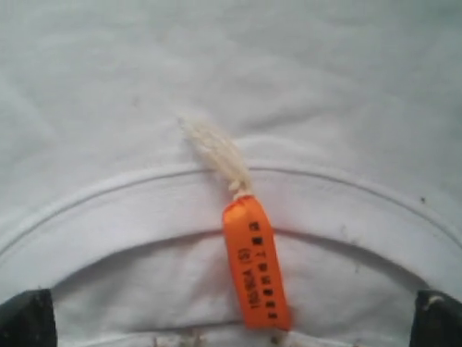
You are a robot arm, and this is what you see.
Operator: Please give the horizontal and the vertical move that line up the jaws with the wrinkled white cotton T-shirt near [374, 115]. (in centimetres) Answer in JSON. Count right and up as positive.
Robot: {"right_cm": 4.1, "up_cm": 4.8}
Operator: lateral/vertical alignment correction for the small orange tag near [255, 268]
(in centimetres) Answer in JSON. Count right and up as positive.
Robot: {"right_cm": 0.5, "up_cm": 0.9}
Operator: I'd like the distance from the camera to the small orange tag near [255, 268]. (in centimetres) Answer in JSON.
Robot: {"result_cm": 12.8}
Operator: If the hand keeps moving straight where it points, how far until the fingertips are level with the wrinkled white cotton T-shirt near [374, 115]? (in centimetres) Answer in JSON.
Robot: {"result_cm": 3.5}
